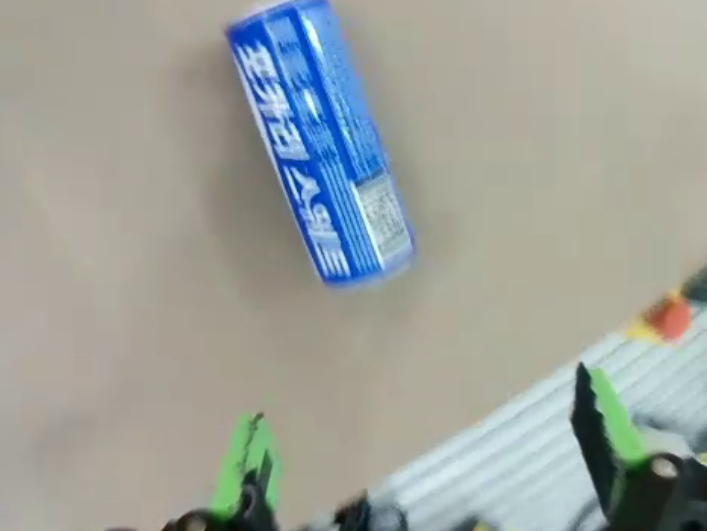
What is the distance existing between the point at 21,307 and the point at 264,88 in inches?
7.20

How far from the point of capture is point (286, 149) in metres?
0.240

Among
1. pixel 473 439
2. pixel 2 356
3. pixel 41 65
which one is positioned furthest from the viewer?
pixel 473 439

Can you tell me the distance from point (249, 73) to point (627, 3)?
0.250 m

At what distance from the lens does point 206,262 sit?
11.34 inches

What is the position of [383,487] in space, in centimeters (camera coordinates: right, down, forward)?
(2.8, 22.4, 52.1)

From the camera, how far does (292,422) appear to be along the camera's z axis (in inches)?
12.70

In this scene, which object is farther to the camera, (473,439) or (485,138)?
(473,439)

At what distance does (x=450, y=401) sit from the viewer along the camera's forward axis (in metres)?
0.342

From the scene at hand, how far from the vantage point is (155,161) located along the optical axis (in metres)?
0.269

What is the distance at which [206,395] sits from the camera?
1.007ft

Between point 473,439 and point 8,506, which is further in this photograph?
point 473,439

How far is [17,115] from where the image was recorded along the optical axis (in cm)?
24.6

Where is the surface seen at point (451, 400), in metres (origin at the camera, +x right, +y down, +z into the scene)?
(0.063, 0.087, 0.342)

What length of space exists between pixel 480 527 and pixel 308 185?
1.500ft

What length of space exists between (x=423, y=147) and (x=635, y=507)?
24.2 centimetres

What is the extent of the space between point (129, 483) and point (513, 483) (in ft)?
1.360

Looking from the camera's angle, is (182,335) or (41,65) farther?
(182,335)

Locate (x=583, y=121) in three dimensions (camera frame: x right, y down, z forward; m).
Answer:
(0.143, -0.090, 0.314)

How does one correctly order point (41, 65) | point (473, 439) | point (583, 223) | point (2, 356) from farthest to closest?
point (473, 439) > point (583, 223) > point (2, 356) > point (41, 65)

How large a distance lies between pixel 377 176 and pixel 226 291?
10.7 centimetres

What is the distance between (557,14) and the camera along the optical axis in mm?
292

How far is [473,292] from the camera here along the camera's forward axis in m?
0.326
